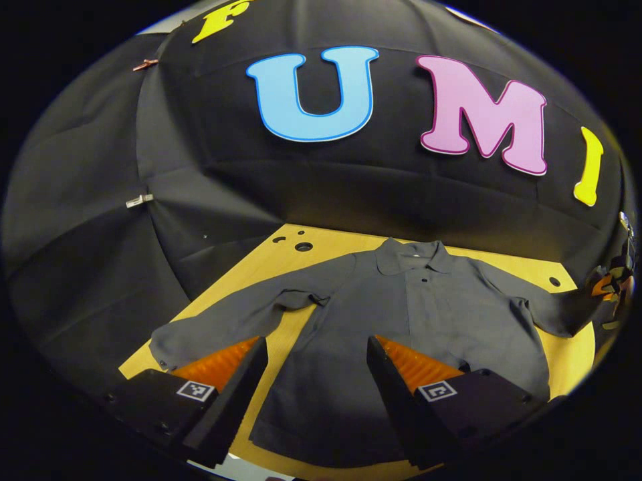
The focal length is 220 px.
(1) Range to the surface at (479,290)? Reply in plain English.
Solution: Its depth is about 0.396 metres.
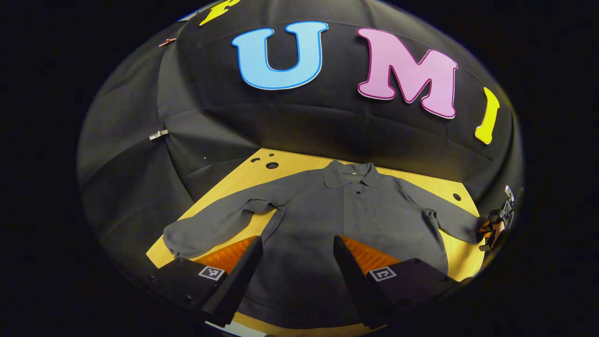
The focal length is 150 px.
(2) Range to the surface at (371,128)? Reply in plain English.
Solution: Its depth is about 0.446 metres.
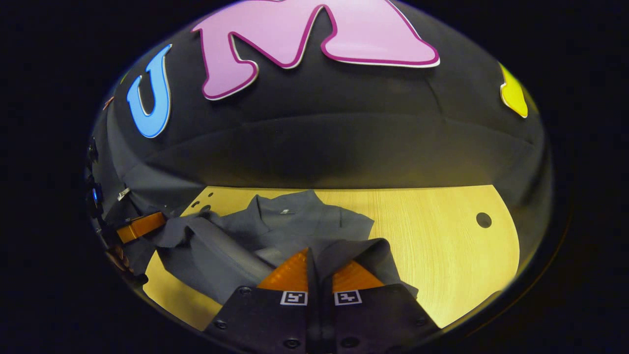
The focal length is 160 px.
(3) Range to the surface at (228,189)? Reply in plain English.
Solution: Its depth is about 0.552 metres.
